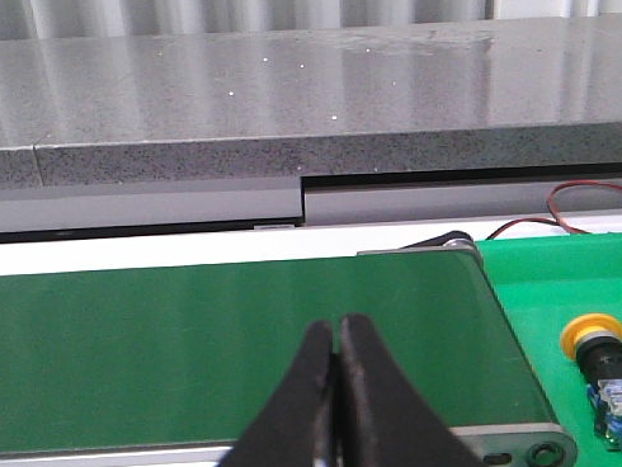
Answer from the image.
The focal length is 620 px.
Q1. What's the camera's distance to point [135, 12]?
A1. 39.0 in

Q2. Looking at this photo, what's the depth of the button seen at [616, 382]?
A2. 13.0 in

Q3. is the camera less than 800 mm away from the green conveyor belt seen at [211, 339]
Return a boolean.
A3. True

